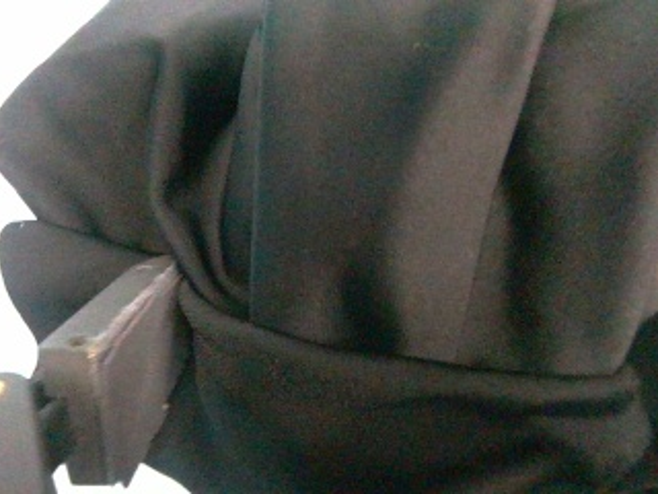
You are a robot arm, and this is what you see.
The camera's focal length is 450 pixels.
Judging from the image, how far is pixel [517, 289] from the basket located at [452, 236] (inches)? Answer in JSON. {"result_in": null}
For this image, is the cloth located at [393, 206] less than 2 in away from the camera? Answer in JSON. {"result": false}
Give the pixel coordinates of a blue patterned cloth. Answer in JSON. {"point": null}
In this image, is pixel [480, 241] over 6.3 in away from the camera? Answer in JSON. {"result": false}
